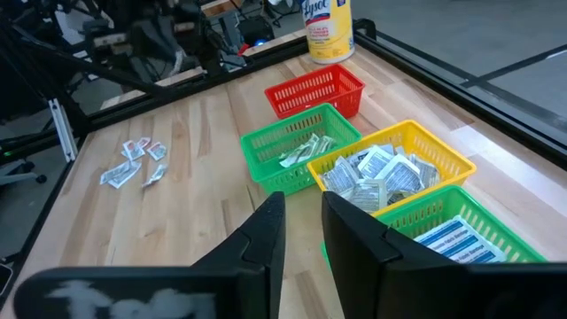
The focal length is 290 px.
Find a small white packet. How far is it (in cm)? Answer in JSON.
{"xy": [339, 178], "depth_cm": 32.6}
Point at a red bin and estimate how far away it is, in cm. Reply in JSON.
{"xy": [330, 85], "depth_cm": 54.7}
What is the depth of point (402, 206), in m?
0.273
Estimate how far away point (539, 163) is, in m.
0.335
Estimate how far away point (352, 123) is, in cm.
48.0
